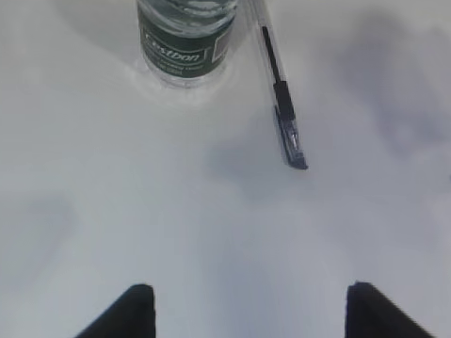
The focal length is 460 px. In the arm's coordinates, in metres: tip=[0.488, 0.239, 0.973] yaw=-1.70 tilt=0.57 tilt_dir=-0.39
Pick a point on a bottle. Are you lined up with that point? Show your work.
Bottle: at (185, 19)
Going straight down, the gripper lands at: (198, 294)
Gap right in the picture ≈ -0.017 m
Gap up in the picture ≈ 0.146 m
Picture right, in the arm's axes = (cos(yaw), sin(yaw)) = (cos(-1.70), sin(-1.70)) = (-0.129, -0.992)
Picture up, in the arm's axes = (-sin(yaw), cos(yaw)) = (0.992, -0.129)
Move = gap right × picture right + gap up × picture up = -0.017 × (-0.129, -0.992) + 0.146 × (0.992, -0.129) = (0.147, -0.002) m
Goal = tip + move = (0.488, 0.239) + (0.147, -0.002) = (0.635, 0.237) m
Length of the move = √(0.147² + (-0.002)²) = 0.147 m
Lined up (within 0.02 m)? 0.147 ≥ 0.02, so no
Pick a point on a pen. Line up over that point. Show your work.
Pen: at (283, 106)
Going straight down, the gripper lands at: (198, 294)
Gap right in the picture ≈ 0.059 m
Gap up in the picture ≈ 0.135 m
Picture right, in the arm's axes = (cos(yaw), sin(yaw)) = (cos(-1.70), sin(-1.70)) = (-0.129, -0.992)
Picture up, in the arm's axes = (-sin(yaw), cos(yaw)) = (0.992, -0.129)
Move = gap right × picture right + gap up × picture up = 0.059 × (-0.129, -0.992) + 0.135 × (0.992, -0.129) = (0.126, -0.076) m
Goal = tip + move = (0.488, 0.239) + (0.126, -0.076) = (0.614, 0.163) m
Length of the move = √(0.126² + (-0.076)²) = 0.147 m
Already lined up (within 0.02 m)? 0.147 ≥ 0.02, so no
